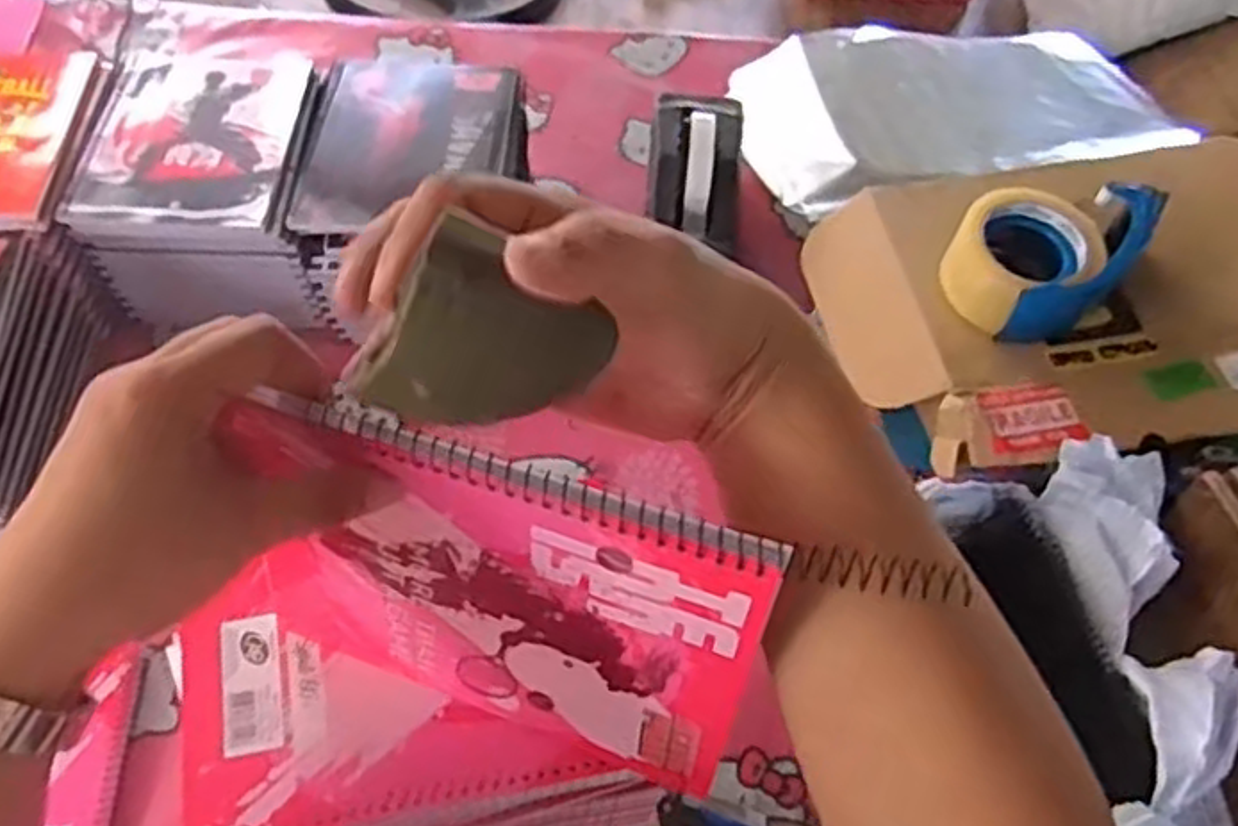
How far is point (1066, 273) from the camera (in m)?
0.753
